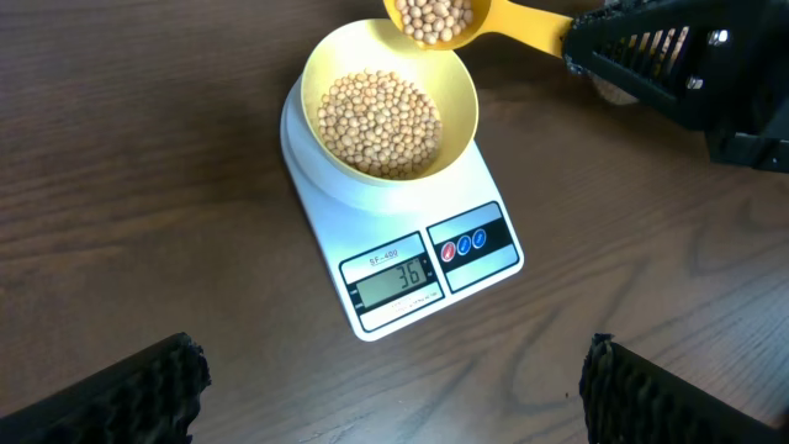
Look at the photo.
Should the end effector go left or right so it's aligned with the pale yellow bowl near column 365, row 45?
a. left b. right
a. left
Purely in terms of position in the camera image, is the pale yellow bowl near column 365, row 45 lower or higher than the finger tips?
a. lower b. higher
b. higher
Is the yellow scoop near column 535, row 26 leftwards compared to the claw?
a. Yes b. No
b. No
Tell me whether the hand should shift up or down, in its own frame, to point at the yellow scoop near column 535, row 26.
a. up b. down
a. up
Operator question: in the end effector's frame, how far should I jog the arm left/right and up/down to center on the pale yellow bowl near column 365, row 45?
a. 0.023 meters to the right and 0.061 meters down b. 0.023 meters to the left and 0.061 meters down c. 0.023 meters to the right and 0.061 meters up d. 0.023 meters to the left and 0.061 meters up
d. 0.023 meters to the left and 0.061 meters up
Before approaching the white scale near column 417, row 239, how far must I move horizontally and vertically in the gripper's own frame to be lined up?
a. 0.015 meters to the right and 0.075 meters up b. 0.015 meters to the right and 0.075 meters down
b. 0.015 meters to the right and 0.075 meters down
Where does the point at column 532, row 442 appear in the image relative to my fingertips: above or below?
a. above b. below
b. below
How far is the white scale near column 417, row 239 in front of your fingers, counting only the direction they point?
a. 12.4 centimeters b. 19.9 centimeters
b. 19.9 centimeters
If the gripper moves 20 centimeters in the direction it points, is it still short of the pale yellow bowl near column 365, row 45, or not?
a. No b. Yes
b. Yes
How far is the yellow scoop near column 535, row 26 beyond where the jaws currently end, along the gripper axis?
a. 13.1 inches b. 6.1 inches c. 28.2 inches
b. 6.1 inches
